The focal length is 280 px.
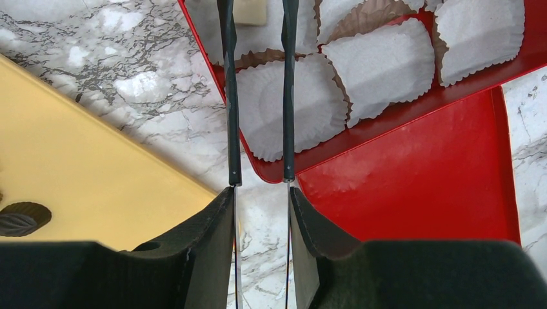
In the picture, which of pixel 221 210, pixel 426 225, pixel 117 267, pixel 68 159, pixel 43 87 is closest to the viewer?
pixel 117 267

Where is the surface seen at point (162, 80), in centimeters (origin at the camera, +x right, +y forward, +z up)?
(-8.7, 21.2, 5.9)

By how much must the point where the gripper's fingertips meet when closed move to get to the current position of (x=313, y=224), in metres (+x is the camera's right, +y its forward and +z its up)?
(0.020, -0.056, -0.003)

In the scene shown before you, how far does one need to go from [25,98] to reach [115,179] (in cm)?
8.3

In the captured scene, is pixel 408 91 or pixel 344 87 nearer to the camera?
pixel 344 87

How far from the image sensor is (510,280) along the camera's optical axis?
0.031 m

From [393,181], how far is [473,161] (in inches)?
3.39

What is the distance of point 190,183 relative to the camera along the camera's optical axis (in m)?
0.234

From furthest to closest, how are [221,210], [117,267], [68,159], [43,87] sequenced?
[68,159], [43,87], [221,210], [117,267]

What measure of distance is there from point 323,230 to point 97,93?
205 millimetres

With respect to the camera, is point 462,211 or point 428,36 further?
point 462,211

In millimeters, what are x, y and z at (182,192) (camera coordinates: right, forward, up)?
(-80, 238, -30)

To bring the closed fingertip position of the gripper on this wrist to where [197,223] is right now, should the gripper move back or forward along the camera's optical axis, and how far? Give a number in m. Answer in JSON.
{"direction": "back", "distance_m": 0.055}

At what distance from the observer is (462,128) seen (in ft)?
0.860

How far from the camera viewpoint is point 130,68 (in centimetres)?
20.7

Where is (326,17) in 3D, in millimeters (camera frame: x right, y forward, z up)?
(37, 202, 102)

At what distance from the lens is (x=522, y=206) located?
304 mm

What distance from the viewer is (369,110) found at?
0.230 metres

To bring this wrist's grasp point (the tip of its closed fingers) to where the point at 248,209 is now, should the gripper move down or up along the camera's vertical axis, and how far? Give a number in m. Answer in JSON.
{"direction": "down", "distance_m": 0.029}

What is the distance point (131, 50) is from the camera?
0.203 metres

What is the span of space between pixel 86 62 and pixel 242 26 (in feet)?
0.383

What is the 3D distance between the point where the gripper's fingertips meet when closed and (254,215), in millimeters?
115

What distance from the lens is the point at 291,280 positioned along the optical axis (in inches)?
11.27

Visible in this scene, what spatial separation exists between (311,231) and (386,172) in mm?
201

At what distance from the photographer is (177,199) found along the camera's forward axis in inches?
9.44

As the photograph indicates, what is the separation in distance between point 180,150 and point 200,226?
152 mm

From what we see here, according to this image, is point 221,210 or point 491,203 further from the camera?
point 491,203
